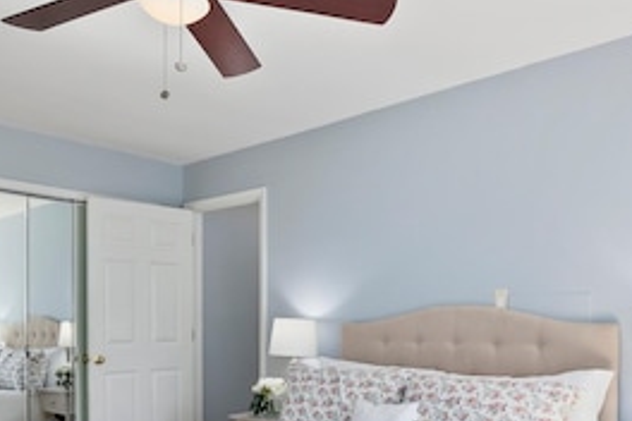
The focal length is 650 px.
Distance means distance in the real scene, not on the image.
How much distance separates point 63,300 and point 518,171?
3.08 m

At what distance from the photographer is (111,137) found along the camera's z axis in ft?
15.5

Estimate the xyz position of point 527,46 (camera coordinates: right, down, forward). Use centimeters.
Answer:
(99, -73, 321)

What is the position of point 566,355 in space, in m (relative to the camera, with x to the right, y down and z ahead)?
(1.17, 0.69, 2.97)

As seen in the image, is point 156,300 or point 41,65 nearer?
point 41,65

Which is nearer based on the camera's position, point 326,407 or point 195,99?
point 326,407

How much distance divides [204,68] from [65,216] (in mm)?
1815

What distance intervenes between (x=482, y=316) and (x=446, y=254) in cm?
44

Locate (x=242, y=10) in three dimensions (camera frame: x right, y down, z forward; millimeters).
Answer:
(-302, -802, 2906)

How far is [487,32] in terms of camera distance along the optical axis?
3.05 m

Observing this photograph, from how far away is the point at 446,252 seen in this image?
3608 mm

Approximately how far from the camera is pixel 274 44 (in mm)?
3191

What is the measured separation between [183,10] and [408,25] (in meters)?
1.28

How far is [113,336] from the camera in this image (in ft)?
15.0

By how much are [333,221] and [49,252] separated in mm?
1962

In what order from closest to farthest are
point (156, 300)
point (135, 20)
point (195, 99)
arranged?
point (135, 20)
point (195, 99)
point (156, 300)

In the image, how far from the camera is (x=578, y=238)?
3.12 metres

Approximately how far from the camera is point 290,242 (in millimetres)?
4504

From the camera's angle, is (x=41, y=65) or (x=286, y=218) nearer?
(x=41, y=65)

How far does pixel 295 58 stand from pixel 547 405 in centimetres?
200

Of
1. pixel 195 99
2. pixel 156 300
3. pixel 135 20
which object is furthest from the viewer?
pixel 156 300

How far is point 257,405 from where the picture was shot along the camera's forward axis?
4.11 metres

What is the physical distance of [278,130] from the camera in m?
4.53
